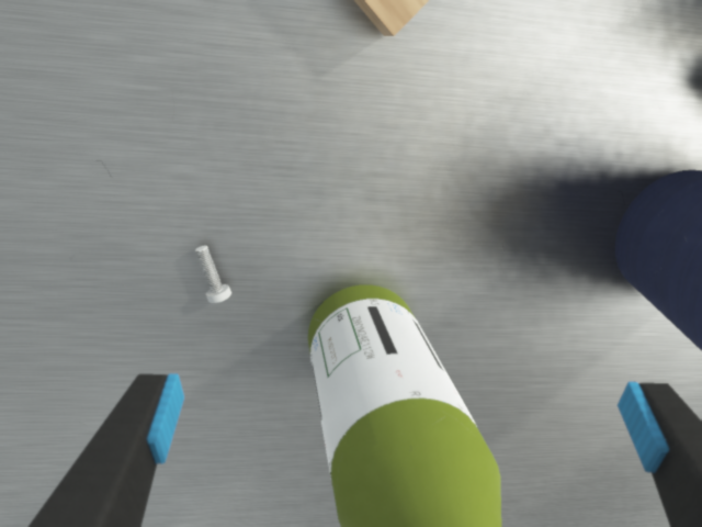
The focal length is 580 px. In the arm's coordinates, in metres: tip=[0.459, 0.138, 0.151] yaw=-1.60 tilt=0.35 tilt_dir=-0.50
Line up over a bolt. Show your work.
Bolt: pixel (212, 277)
Spot straight below the gripper: (328, 212)
Gap right in the image ≈ -0.047 m
Gap up in the image ≈ -0.022 m
Image right, in the arm's axes = (cos(yaw), sin(yaw)) = (cos(-1.60), sin(-1.60)) = (-0.029, -1.000)
Image up, in the arm's axes = (-sin(yaw), cos(yaw)) = (1.000, -0.029)
Move = gap right * image right + gap up * image up = -0.047 * (-0.029, -1.000) + (-0.022) * (1.000, -0.029) = (-0.021, 0.048) m
New position = tip + move = (0.459, 0.138) + (-0.021, 0.048) = (0.438, 0.186) m
Distance to move = sqrt((-0.021)^2 + 0.048^2) = 0.052 m
Lined up before the move (within 0.02 m)? 0.052 >= 0.02, so no
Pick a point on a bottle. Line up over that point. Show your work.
Bottle: pixel (395, 421)
Spot straight below the gripper: (328, 212)
Gap right in the image ≈ 0.007 m
Gap up in the image ≈ -0.033 m
Image right, in the arm's axes = (cos(yaw), sin(yaw)) = (cos(-1.60), sin(-1.60)) = (-0.029, -1.000)
Image up, in the arm's axes = (-sin(yaw), cos(yaw)) = (1.000, -0.029)
Move = gap right * image right + gap up * image up = 0.007 * (-0.029, -1.000) + (-0.033) * (1.000, -0.029) = (-0.033, -0.006) m
New position = tip + move = (0.459, 0.138) + (-0.033, -0.006) = (0.426, 0.132) m
Distance to move = sqrt((-0.033)^2 + (-0.006)^2) = 0.034 m
Lined up before the move (within 0.02 m)? 0.034 >= 0.02, so no
